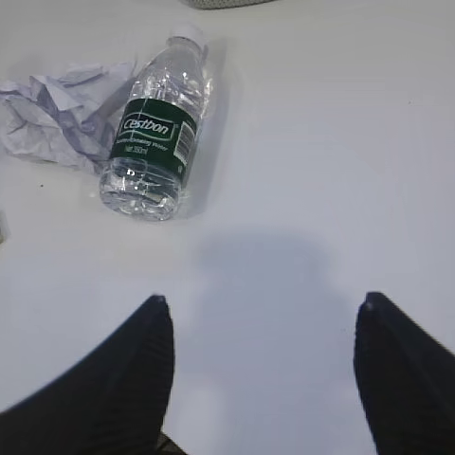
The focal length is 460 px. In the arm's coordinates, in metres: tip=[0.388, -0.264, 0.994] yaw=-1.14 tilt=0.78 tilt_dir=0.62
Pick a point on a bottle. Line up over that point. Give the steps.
Bottle: at (154, 133)
Going straight down, the gripper lands at: (313, 345)
Gap right in the image ≈ -0.109 m
Gap up in the image ≈ 0.155 m
Image right, in the arm's axes = (cos(yaw), sin(yaw)) = (cos(-1.14), sin(-1.14)) = (0.418, -0.909)
Image up, in the arm's axes = (-sin(yaw), cos(yaw)) = (0.909, 0.418)
Move = gap right · image right + gap up · image up = -0.109 · (0.418, -0.909) + 0.155 · (0.909, 0.418) = (0.095, 0.164) m
New position = tip + move = (0.388, -0.264) + (0.095, 0.164) = (0.483, -0.100) m
Distance to move = √(0.095² + 0.164²) = 0.190 m
Already lined up (within 0.02 m)? 0.190 ≥ 0.02, so no
